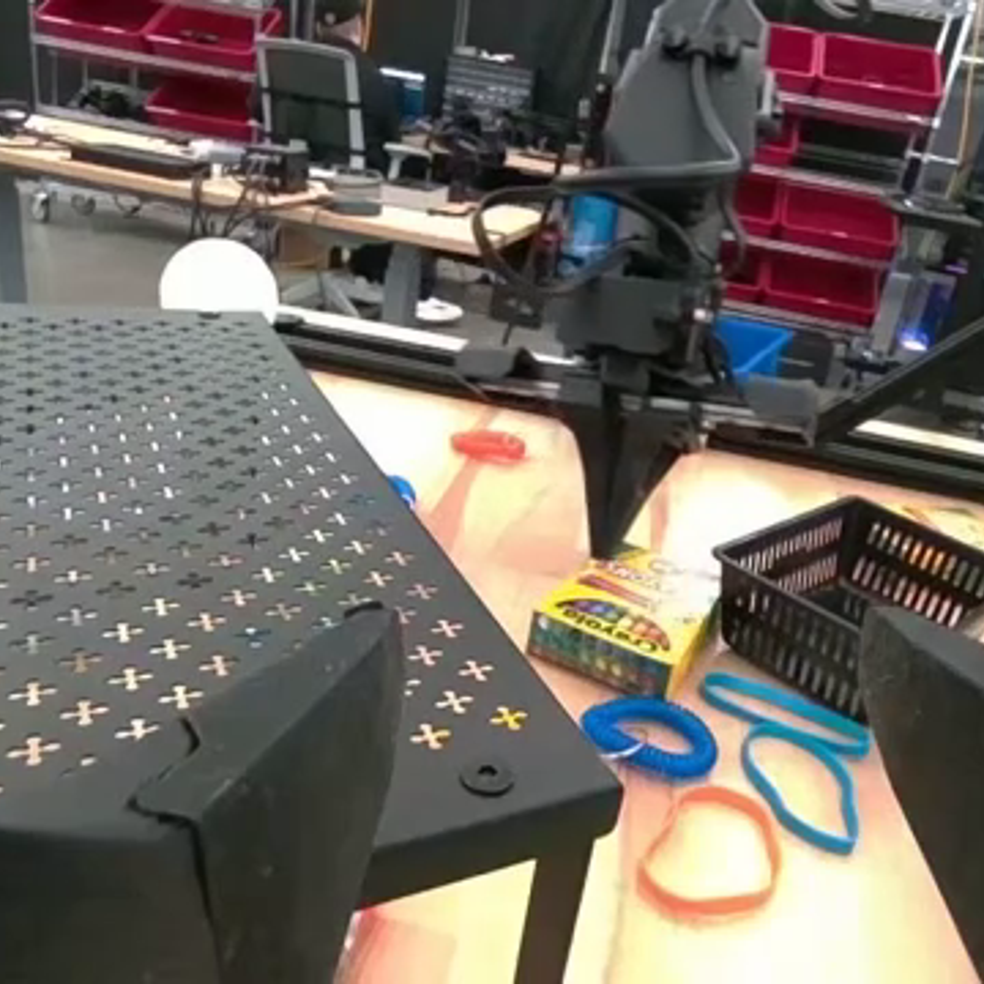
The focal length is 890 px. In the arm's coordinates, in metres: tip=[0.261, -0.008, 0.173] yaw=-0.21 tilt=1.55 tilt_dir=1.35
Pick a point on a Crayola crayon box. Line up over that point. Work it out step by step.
Crayola crayon box: at (621, 624)
Going straight down, the gripper lands at: (577, 964)
Error right in the picture ≈ 0.042 m
Error up in the picture ≈ 0.280 m
Picture right, in the arm's axes = (cos(yaw), sin(yaw)) = (cos(-0.21), sin(-0.21)) = (0.978, -0.208)
Picture up, in the arm's axes = (-sin(yaw), cos(yaw)) = (0.208, 0.978)
Move = error right × picture right + error up × picture up = 0.042 × (0.978, -0.208) + 0.280 × (0.208, 0.978) = (0.099, 0.265) m
New position = tip + move = (0.261, -0.008) + (0.099, 0.265) = (0.360, 0.257) m
Length of the move = √(0.099² + 0.265²) = 0.283 m
Lined up to begin with (within 0.02 m)? 0.283 ≥ 0.02, so no
